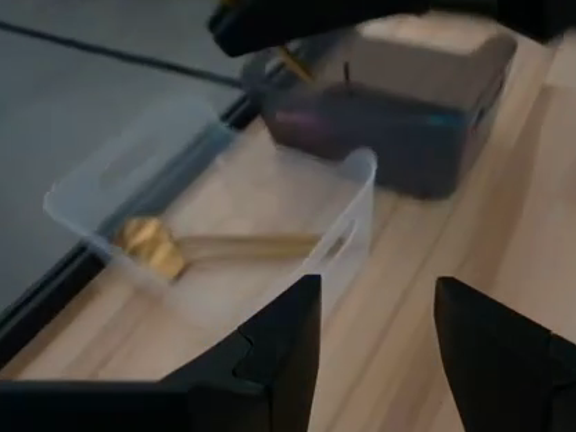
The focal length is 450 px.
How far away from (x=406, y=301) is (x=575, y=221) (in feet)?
0.469

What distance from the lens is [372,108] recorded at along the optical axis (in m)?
0.309

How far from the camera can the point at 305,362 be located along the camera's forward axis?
83 millimetres

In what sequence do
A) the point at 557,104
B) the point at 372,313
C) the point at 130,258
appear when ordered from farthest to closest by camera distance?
the point at 557,104 → the point at 130,258 → the point at 372,313

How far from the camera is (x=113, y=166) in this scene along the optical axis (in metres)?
0.346

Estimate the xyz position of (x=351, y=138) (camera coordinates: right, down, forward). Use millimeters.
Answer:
(49, -59, 338)

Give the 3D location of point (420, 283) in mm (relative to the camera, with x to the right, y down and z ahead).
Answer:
(92, 47, 301)

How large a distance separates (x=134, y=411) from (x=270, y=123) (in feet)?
1.184

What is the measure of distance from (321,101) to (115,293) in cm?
21.0

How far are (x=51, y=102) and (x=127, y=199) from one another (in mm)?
2315

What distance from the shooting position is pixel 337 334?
0.952 ft

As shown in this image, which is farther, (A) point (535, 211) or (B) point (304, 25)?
(A) point (535, 211)

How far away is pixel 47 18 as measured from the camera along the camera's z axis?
314.1cm

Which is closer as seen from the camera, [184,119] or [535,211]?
[535,211]

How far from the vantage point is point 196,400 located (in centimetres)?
3.7

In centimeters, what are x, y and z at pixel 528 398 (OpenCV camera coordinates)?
(3.5, 2.7, 6.0)

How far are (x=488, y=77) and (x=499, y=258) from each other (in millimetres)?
132

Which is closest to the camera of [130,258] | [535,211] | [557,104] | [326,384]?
[326,384]

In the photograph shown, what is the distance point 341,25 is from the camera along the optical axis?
17.5 centimetres

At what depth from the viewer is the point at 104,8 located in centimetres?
310.1

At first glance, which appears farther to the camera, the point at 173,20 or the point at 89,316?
the point at 173,20

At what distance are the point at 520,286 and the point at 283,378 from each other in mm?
268

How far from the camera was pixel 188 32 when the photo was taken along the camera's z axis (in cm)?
264.2
